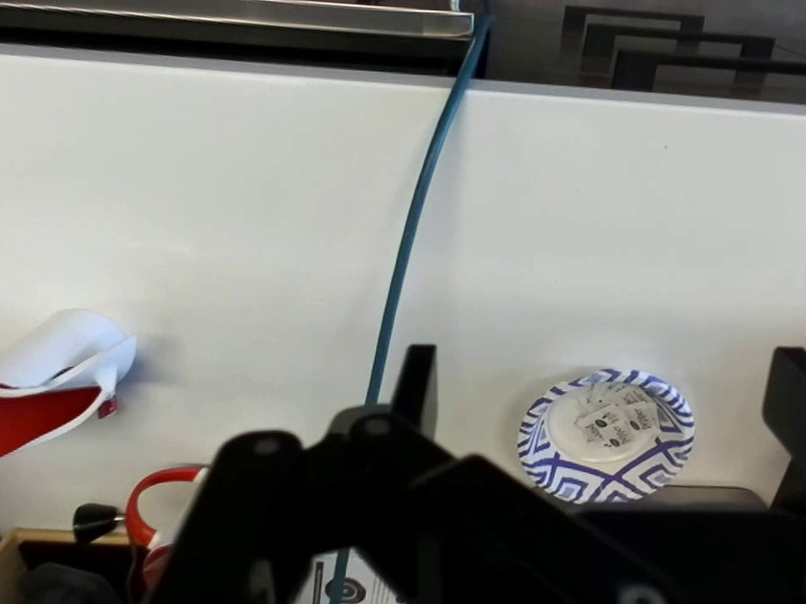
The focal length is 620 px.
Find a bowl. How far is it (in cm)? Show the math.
Position in the image: (586, 482)
Edge pixels: (517, 440), (693, 430)
Span in pixels = sqrt((693 - 517)**2 + (440 - 430)**2) = 176 px
True span ~ 14.8 cm
Depth = focal length * true span / span in pixels = 620 * 14.8 / 176 = 52.1 cm
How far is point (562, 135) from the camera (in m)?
0.43
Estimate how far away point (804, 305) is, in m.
0.49
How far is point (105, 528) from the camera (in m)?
0.63
